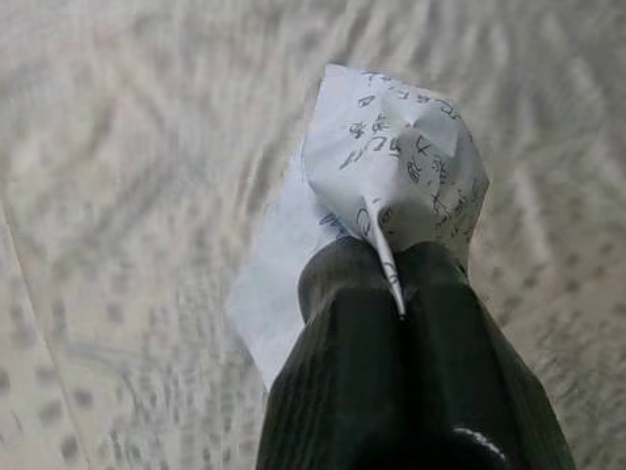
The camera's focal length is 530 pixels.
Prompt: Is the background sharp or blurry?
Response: Blurry

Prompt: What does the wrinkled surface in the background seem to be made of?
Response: It seems to be made of light patterned fabric.

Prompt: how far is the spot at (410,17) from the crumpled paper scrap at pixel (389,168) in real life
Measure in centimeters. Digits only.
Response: 38.2

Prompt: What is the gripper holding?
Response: It is holding a crumpled white sheet of paper with dark handwriting on it.

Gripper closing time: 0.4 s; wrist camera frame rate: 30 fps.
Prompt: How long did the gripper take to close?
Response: The gripper took 0.4 s to close.

